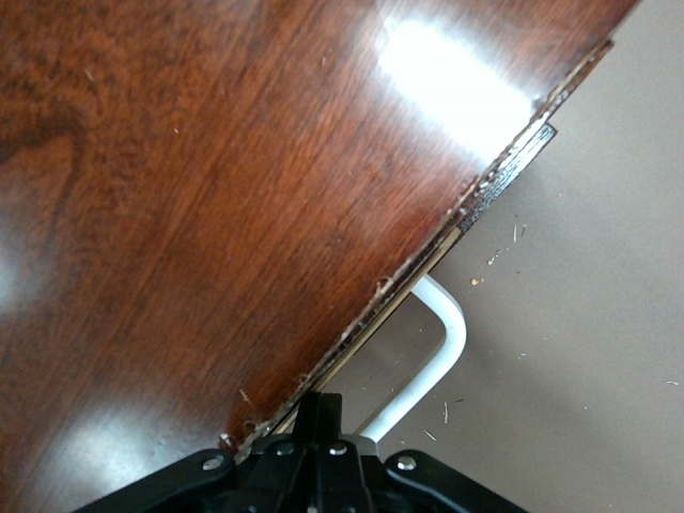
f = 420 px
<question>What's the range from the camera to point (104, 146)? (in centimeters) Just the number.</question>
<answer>11.9</answer>
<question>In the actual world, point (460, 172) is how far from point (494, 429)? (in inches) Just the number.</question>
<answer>10.6</answer>
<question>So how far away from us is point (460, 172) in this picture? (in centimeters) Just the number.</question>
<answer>9.4</answer>
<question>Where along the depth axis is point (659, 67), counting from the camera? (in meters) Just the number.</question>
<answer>0.255</answer>
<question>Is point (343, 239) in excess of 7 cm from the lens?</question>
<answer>yep</answer>
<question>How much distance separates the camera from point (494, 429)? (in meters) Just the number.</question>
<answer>0.306</answer>
